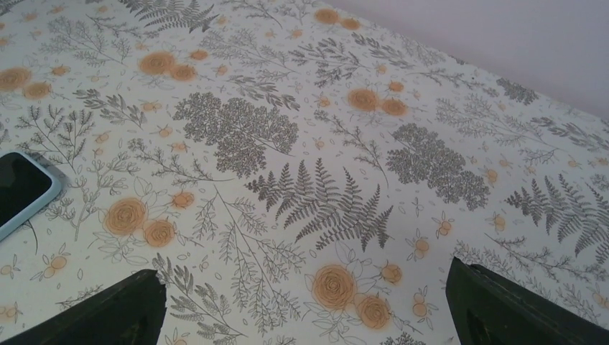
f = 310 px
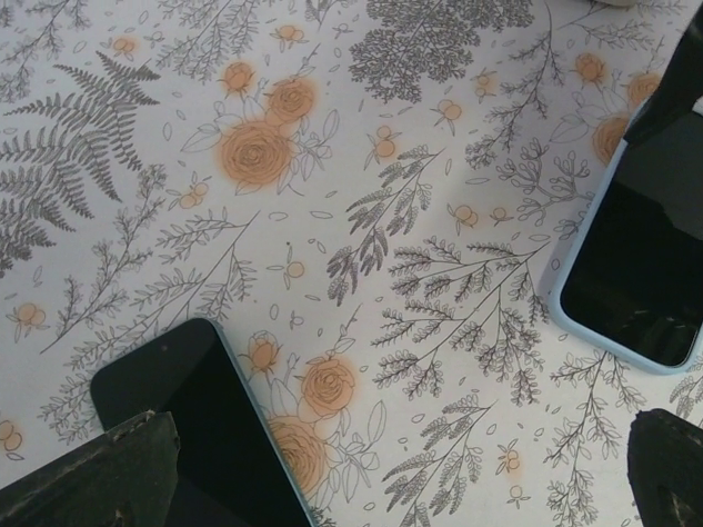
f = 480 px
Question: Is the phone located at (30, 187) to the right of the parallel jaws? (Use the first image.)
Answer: no

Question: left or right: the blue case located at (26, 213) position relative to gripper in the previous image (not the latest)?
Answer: left

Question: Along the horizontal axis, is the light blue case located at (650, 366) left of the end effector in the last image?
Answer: no

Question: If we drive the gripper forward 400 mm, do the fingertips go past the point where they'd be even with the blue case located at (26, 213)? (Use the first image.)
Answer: yes

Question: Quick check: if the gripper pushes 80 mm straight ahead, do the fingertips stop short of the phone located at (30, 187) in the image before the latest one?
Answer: yes

